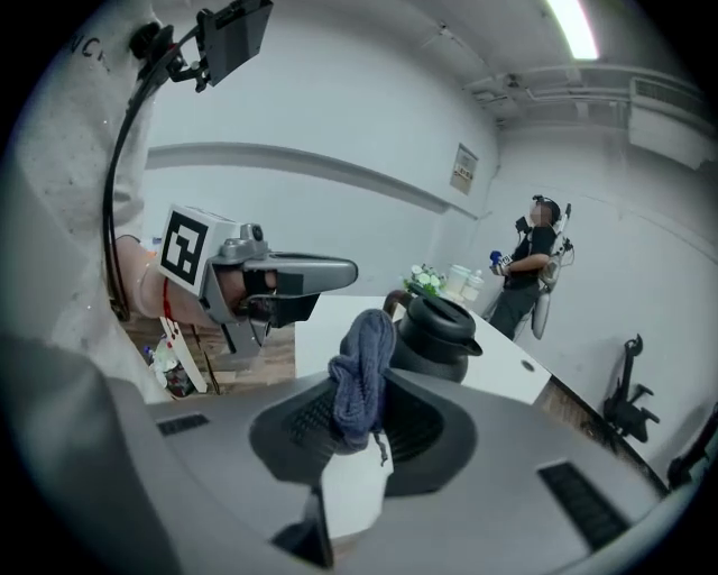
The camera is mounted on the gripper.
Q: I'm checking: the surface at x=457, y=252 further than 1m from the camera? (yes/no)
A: yes
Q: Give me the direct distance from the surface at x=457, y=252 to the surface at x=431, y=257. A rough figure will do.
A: 0.6m
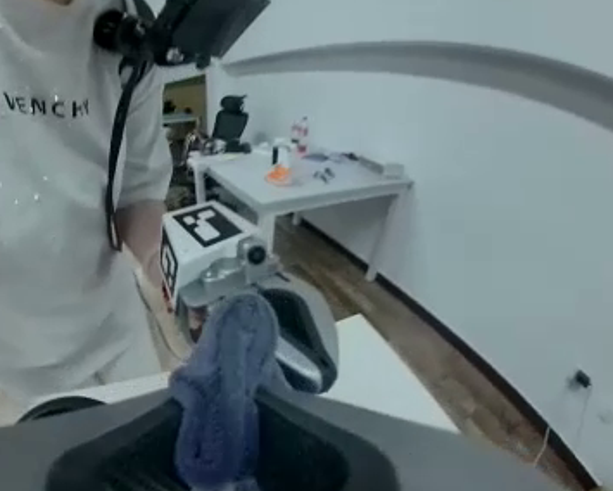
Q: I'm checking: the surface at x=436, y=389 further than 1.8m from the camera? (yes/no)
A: no
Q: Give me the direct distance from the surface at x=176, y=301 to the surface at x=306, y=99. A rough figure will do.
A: 2.2m
